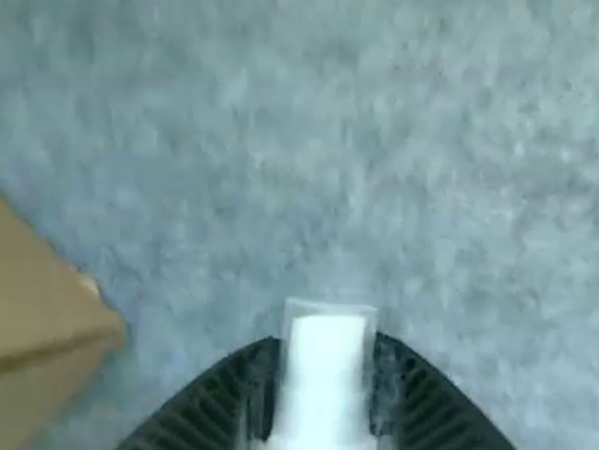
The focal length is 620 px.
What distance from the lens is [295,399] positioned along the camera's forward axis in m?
0.109

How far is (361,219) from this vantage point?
4.62 inches

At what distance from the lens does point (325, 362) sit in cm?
10.9

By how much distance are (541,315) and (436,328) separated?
0.062 feet

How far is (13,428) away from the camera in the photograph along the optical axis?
111 mm

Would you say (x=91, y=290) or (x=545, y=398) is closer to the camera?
(x=545, y=398)

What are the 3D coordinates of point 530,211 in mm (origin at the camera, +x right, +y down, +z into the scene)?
(41, -3, 109)

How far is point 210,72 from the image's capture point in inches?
4.94

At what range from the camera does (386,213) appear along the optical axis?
116 mm

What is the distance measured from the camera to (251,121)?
12.3 centimetres

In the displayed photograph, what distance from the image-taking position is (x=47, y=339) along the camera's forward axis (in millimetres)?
108

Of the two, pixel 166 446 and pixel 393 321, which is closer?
pixel 166 446

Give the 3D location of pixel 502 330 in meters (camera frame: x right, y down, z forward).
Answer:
(0.037, 0.019, 0.110)

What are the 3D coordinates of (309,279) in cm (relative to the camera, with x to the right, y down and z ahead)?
(0.2, 1.0, 12.0)

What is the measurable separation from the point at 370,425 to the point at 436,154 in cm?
5.0

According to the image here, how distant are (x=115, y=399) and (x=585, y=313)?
94 millimetres

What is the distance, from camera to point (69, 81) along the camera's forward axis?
13.4 cm

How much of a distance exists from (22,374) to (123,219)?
39mm

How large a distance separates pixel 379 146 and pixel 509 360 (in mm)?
46

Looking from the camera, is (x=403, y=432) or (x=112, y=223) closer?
(x=403, y=432)

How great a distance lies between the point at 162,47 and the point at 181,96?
0.010 m
